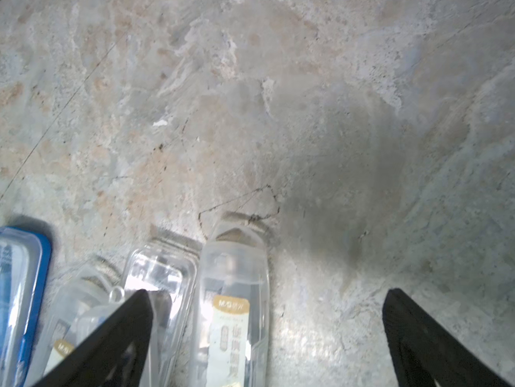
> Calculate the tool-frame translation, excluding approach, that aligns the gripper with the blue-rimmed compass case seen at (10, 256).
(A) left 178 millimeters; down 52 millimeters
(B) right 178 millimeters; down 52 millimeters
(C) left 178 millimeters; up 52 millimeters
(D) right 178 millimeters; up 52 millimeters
(A) left 178 millimeters; down 52 millimeters
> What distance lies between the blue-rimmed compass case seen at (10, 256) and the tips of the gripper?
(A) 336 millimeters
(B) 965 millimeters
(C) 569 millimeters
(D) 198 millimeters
(D) 198 millimeters
